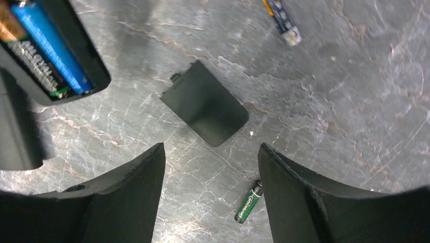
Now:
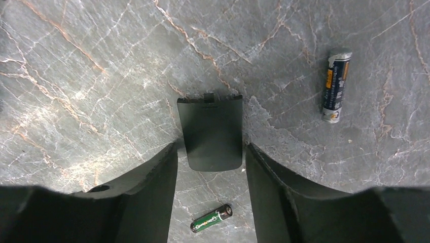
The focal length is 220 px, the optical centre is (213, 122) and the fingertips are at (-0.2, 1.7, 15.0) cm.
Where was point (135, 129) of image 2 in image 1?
[144, 129]
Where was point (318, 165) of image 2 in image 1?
[320, 97]
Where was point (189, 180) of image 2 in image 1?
[209, 164]
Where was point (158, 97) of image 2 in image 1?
[149, 92]
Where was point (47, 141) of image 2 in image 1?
[86, 169]
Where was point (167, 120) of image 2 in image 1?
[164, 109]
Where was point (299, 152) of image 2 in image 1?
[292, 91]
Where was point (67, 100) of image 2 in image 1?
[89, 125]
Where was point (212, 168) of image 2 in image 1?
[226, 135]
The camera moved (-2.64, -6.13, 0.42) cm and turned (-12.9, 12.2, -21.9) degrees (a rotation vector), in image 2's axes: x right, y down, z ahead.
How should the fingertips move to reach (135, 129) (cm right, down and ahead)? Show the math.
Same point in image 1: (144, 129)
Lens distortion: small
Without the rotation = (144, 129) rotated by (12.9, -12.2, 21.9) degrees = (98, 38)
Disparity in y = 38 - 129 = -91 px
Pixels from centre = 38 - 122 = -84 px
Depth = (focal length * move down - pixels from centre * move ahead) / disparity = (220 * (-6.13) - (-84) * 0.42) / (-91) = (-1348.6 - (-35.28)) / (-91) = -1313.32 / (-91) = 14.4 cm
Right of the camera = (x - centre x) * depth / focal length = (135 - 213) * 14.4 / 220 = -5.1 cm
Down from the camera = (y - centre y) * depth / focal length = (129 - 122) * 14.4 / 220 = 0.5 cm
Offset = (right, down, depth) - fingertips = (-5.1, 0.5, 14.4) - (-0.2, 1.7, 15.0) = (-4.9, -1.2, -0.6) cm
Would the fingertips close on that exact spot? no
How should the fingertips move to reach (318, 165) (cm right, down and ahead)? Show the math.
Same point in image 1: (320, 97)
Lens distortion: small
Without the rotation = (320, 97) rotated by (12.9, -12.2, 21.9) degrees = (280, 82)
Disparity in y = 82 - 165 = -83 px
Pixels from centre = 82 - 122 = -40 px
Depth = (focal length * move down - pixels from centre * move ahead) / disparity = (220 * (-6.13) - (-40) * 0.42) / (-83) = (-1348.6 - (-16.8)) / (-83) = -1331.8 / (-83) = 16.0 cm
Right of the camera = (x - centre x) * depth / focal length = (318 - 213) * 16.0 / 220 = 7.6 cm
Down from the camera = (y - centre y) * depth / focal length = (165 - 122) * 16.0 / 220 = 3.1 cm
Offset = (right, down, depth) - fingertips = (7.6, 3.1, 16.0) - (-0.2, 1.7, 15.0) = (7.8, 1.4, 1.0) cm
Would the fingertips close on that exact spot? no
